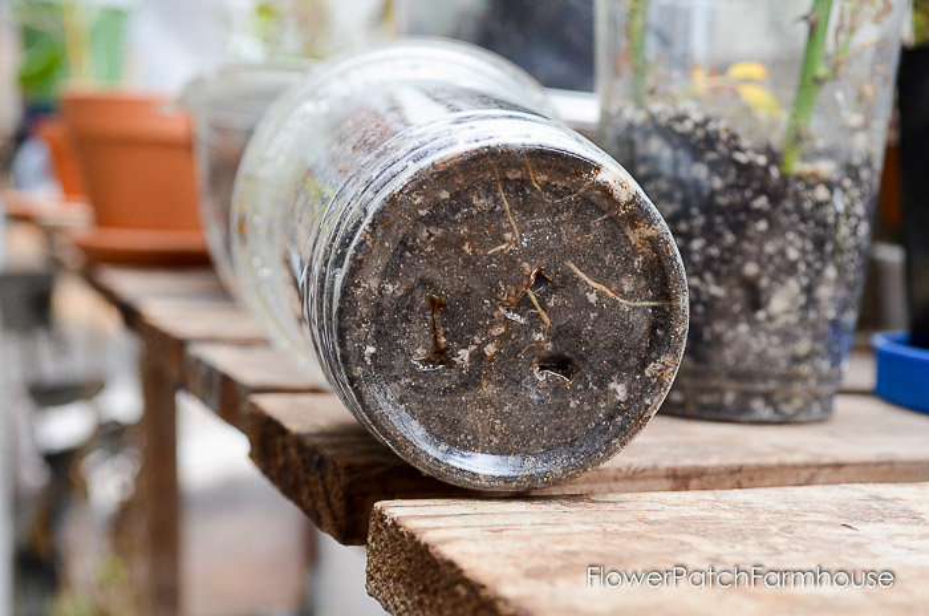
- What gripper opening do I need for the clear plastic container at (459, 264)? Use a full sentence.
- The clear plastic container at (459, 264) has a width of 9.9 centimeters.
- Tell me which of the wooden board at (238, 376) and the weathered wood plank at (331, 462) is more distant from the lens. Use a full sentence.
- Depth comparison of the wooden board at (238, 376) and the weathered wood plank at (331, 462): the farther is the wooden board.
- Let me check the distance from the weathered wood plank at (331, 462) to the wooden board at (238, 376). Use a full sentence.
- The actual distance between the weathered wood plank at (331, 462) and the wooden board at (238, 376) is close to 8.4 centimeters.
